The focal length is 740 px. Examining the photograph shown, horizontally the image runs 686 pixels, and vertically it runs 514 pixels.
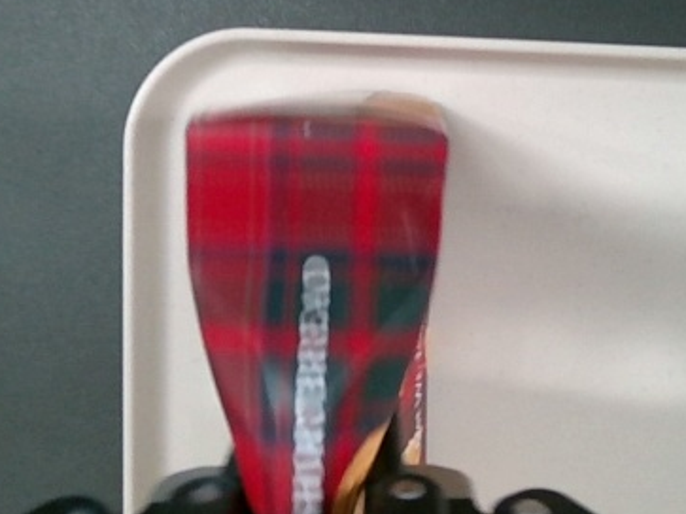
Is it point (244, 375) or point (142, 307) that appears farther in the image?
point (142, 307)

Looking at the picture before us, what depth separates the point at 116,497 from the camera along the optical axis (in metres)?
0.24

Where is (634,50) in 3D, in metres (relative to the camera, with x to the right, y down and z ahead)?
(0.081, -0.058, 0.197)

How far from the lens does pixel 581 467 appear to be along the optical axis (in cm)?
22.5

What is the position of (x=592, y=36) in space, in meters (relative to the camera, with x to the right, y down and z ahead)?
(0.072, -0.063, 0.203)

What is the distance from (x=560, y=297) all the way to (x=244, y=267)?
0.13 metres

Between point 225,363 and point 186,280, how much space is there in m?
0.11

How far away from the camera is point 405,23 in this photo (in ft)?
0.68

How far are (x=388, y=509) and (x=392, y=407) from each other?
15 millimetres

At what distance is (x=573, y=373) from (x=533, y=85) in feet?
0.28

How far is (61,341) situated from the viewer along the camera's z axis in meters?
0.23

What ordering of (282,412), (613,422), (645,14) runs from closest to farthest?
1. (282,412)
2. (645,14)
3. (613,422)

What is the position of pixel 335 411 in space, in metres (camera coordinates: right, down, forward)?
(-0.001, 0.023, 0.114)

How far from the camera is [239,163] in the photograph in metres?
0.12

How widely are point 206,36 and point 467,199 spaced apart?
0.290ft

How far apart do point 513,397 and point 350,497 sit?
11.8 centimetres

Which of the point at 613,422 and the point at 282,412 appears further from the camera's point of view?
the point at 613,422

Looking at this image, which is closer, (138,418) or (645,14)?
(645,14)

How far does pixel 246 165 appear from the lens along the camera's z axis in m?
0.11

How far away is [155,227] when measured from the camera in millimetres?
221

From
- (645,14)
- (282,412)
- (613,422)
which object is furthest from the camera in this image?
(613,422)

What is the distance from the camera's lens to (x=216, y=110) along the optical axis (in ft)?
0.70

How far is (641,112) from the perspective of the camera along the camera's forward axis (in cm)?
20.2
